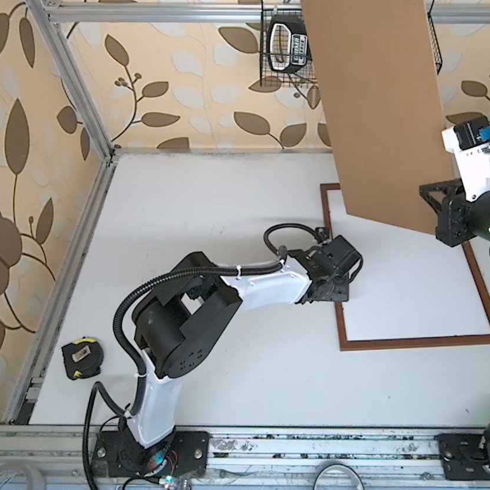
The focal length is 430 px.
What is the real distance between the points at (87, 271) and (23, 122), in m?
0.359
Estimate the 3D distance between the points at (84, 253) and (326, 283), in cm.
65.1
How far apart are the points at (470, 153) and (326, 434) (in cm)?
57.8
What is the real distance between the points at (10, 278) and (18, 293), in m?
0.045
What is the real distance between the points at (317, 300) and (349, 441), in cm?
28.4
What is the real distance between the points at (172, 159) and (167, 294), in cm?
75.2
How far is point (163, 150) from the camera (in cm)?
125.3
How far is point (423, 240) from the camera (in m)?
1.049
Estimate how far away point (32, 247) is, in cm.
93.7
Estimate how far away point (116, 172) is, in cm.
119.7
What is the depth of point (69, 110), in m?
1.099
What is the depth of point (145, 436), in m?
0.619
